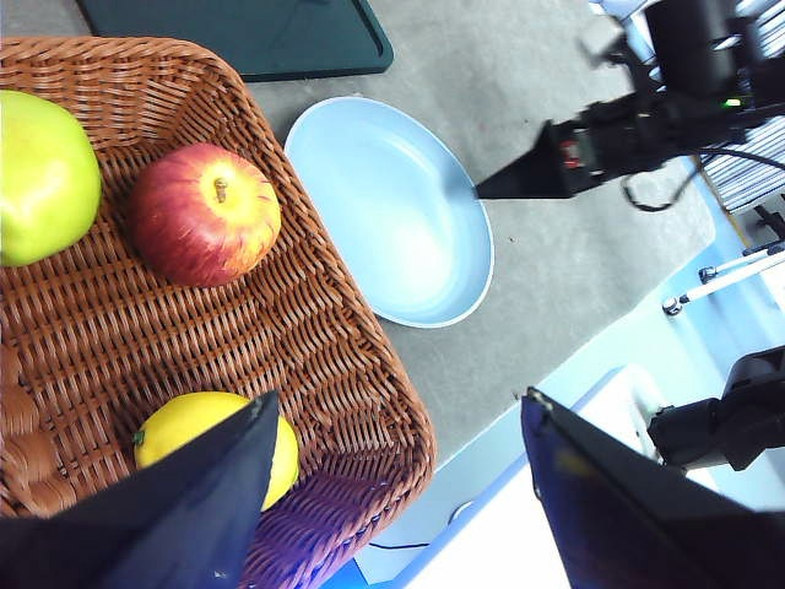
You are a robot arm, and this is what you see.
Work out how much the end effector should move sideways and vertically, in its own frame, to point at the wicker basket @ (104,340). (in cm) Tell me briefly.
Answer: The gripper should go 15.3 cm left and 5.1 cm down.
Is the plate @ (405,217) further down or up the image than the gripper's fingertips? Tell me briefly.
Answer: In the image, the plate @ (405,217) appears further up.
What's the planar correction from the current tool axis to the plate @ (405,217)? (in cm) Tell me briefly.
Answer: You'd move 0.3 cm right and 3.2 cm down.
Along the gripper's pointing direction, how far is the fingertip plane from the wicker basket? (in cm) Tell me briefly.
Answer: The wicker basket: 14.8 cm.
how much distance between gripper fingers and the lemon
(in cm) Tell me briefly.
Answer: 16.4 cm in a straight line.
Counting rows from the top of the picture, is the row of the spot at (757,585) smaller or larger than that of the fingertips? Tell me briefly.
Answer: The row number is larger for the spot at (757,585).
